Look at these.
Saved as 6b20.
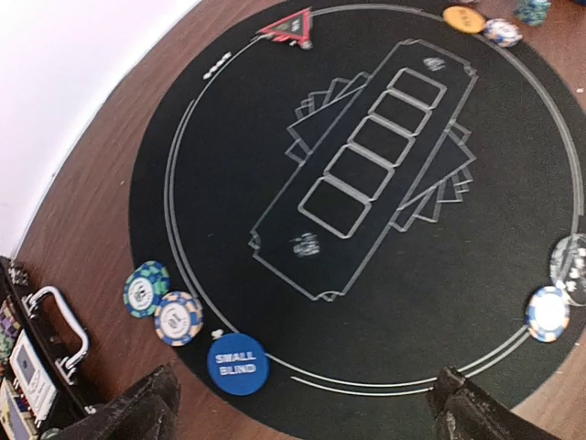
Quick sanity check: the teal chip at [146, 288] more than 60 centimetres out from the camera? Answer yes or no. No
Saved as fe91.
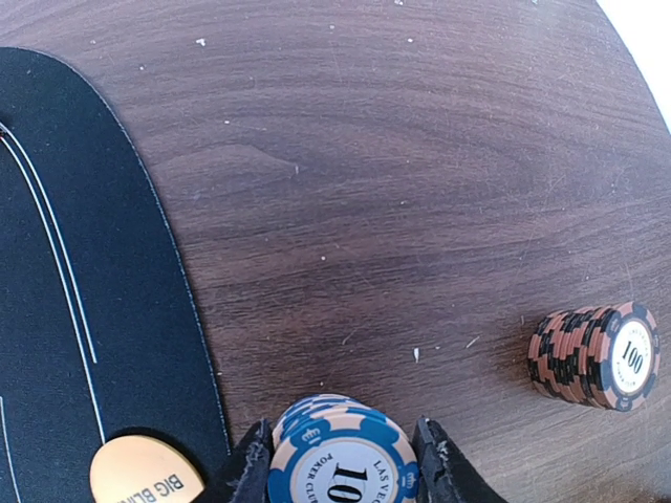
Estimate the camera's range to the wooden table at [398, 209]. About 13.8 centimetres from the camera.
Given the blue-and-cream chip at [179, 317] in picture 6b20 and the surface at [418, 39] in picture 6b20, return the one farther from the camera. The surface at [418, 39] in picture 6b20, it's more distant.
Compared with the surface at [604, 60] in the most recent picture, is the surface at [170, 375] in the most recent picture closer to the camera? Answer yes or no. Yes
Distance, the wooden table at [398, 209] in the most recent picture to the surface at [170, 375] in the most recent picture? My estimate is 10.6 centimetres.
